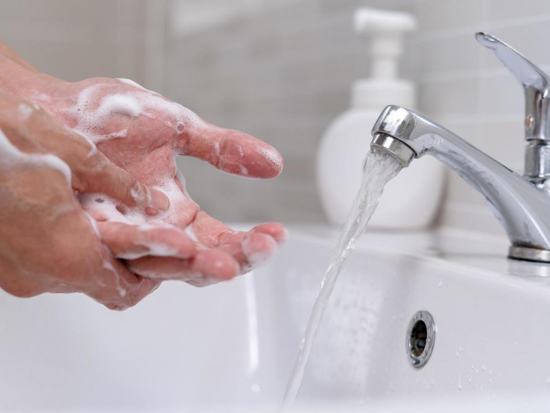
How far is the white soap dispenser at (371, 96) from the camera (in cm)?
84.6
